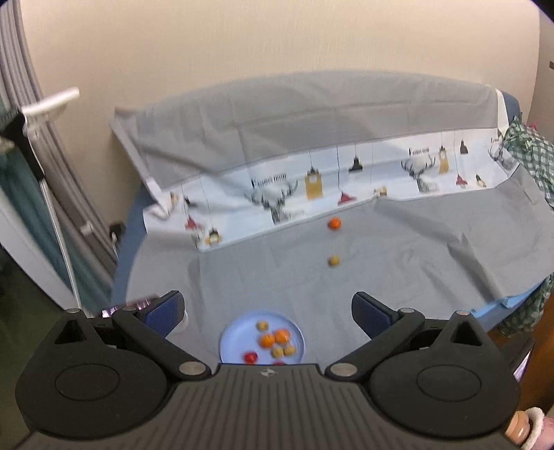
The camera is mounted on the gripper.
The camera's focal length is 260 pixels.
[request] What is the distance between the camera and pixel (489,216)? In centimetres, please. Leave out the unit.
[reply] 78.5
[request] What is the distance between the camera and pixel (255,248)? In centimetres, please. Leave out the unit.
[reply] 80.8
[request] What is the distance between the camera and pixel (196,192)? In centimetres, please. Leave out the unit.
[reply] 81.4
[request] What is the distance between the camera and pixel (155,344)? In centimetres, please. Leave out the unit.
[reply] 6.9
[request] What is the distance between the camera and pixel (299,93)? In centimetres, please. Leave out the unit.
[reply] 72.9
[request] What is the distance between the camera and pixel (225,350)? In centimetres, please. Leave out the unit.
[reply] 56.2
